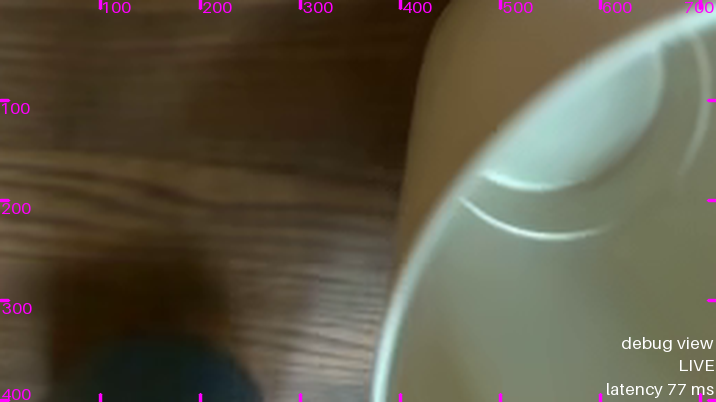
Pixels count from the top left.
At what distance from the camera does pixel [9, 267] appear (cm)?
around 27.7 cm
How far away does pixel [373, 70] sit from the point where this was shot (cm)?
around 25.1 cm
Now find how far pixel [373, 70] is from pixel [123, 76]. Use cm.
around 6.9 cm
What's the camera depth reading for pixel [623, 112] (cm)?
around 24.5 cm
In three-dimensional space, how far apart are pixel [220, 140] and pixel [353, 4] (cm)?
around 5.4 cm
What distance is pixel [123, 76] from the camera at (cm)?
around 25.6 cm
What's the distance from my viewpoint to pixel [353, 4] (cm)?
around 24.6 cm
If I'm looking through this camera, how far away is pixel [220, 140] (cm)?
around 26.0 cm
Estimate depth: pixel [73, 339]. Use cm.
around 28.4 cm
